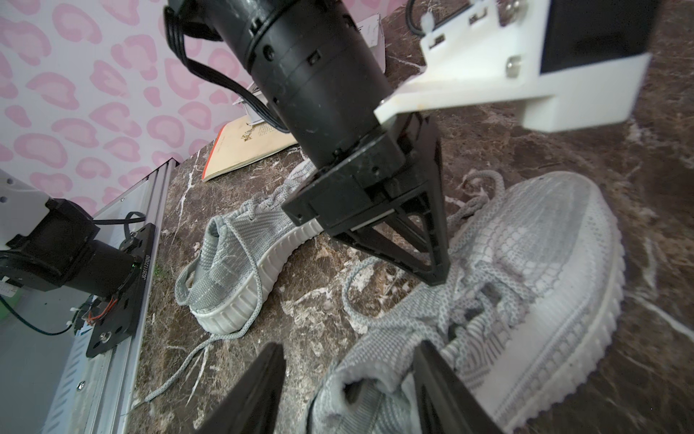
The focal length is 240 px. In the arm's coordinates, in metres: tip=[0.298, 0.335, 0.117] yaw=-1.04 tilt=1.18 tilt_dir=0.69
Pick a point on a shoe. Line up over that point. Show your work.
Shoe: at (251, 238)
Going straight down, the gripper lands at: (370, 372)
Offset right in the picture ≈ -0.115 m
Offset up in the picture ≈ 0.112 m
Picture right, in the arm's axes = (cos(yaw), sin(yaw)) = (cos(-1.04), sin(-1.04)) = (0.506, -0.862)
Picture up, in the arm's axes = (-sin(yaw), cos(yaw)) = (0.862, 0.506)
Move = offset right * picture right + offset up * picture up = -0.115 * (0.506, -0.862) + 0.112 * (0.862, 0.506) = (0.038, 0.156) m
Goal = tip + move = (0.298, 0.335) + (0.038, 0.156) = (0.336, 0.491) m
Distance to move = sqrt(0.038^2 + 0.156^2) = 0.161 m
Lined up before moving (within 0.02 m)? 0.161 >= 0.02, so no
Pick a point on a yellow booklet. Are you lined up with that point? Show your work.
Yellow booklet: at (244, 143)
Going straight down, the gripper lands at: (370, 372)
Offset right in the picture ≈ -0.234 m
Offset up in the picture ≈ 0.364 m
Picture right, in the arm's axes = (cos(yaw), sin(yaw)) = (cos(-1.04), sin(-1.04)) = (0.506, -0.862)
Picture up, in the arm's axes = (-sin(yaw), cos(yaw)) = (0.862, 0.506)
Move = offset right * picture right + offset up * picture up = -0.234 * (0.506, -0.862) + 0.364 * (0.862, 0.506) = (0.195, 0.386) m
Goal = tip + move = (0.298, 0.335) + (0.195, 0.386) = (0.493, 0.721) m
Distance to move = sqrt(0.195^2 + 0.386^2) = 0.432 m
Lined up (within 0.02 m)? 0.432 >= 0.02, so no
